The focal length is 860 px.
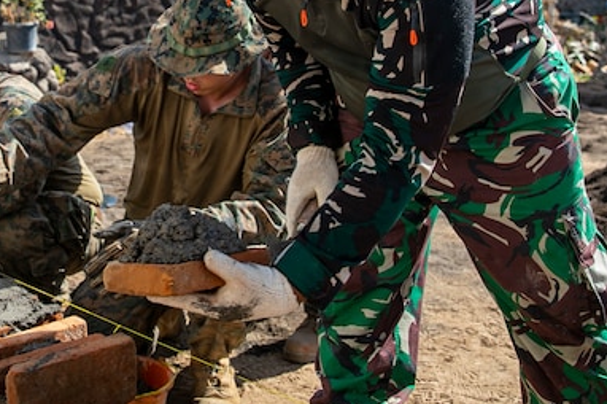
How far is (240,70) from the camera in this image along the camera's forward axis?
126 inches

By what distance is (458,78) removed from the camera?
5.53 feet

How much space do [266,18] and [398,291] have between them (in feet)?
2.65

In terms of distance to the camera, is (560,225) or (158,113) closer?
(560,225)

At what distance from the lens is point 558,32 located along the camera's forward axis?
17.1m

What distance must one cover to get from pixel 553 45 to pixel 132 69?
1.71 metres

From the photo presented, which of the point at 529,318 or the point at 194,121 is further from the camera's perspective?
the point at 194,121

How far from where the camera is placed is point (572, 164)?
215cm

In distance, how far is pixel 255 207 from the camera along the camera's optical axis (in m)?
2.82

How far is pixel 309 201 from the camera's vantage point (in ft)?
7.55

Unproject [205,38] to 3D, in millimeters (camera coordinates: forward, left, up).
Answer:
(3038, 350, 584)

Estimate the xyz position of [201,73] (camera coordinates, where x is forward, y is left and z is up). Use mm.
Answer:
(3060, 369, 462)

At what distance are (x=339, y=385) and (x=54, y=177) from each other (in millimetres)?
2045

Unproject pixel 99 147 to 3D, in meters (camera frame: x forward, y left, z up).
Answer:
(8.93, 2.17, 0.58)

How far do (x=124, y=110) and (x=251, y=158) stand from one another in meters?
0.57

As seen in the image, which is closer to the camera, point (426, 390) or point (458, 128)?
point (458, 128)

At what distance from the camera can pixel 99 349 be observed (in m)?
2.27

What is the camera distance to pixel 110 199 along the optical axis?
606 cm

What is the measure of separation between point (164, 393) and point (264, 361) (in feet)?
3.70

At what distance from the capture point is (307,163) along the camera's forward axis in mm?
2292

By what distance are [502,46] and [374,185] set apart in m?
0.53
